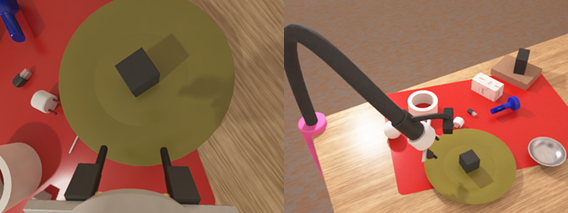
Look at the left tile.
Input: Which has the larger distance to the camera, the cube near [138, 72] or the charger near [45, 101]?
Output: charger
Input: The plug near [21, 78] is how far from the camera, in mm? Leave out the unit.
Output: 216
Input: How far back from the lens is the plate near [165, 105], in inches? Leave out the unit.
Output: 7.7
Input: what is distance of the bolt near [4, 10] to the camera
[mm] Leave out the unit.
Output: 207
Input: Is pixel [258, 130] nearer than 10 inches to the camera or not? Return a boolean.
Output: true
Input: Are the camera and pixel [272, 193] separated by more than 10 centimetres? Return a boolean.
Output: true
